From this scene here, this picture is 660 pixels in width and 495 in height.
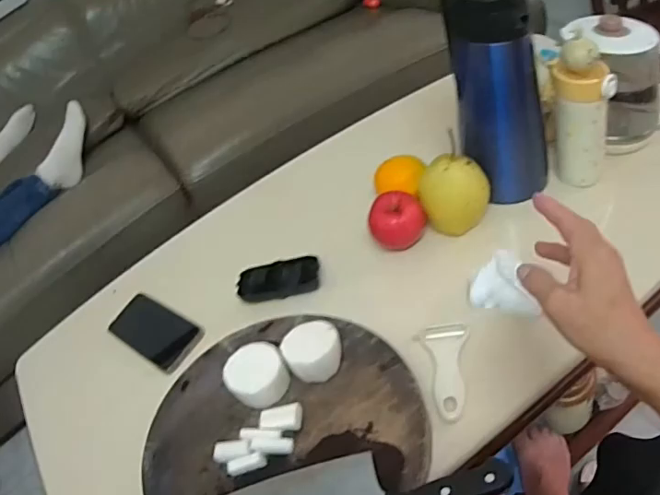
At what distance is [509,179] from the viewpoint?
2.415 ft

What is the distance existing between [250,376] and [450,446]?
0.21 m

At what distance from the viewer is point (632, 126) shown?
2.470 ft

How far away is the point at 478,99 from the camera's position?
687 mm

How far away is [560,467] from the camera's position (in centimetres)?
76.4

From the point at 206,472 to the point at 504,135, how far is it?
0.54 metres

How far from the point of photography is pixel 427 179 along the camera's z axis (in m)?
0.71

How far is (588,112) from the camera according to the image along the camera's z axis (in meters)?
0.65

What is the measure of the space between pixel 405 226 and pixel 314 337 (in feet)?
0.67

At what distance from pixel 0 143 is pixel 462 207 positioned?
1.51 m

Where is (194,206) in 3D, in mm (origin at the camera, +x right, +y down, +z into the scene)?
(-304, -99, 1252)

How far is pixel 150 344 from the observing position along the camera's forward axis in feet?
2.42

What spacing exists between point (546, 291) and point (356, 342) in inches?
11.03

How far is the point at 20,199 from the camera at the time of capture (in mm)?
1243

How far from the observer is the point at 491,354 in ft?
1.91

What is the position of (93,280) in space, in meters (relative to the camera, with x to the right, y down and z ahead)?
(-0.518, 0.053, 1.168)

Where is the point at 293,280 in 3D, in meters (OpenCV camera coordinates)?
(-0.048, 0.042, 0.738)
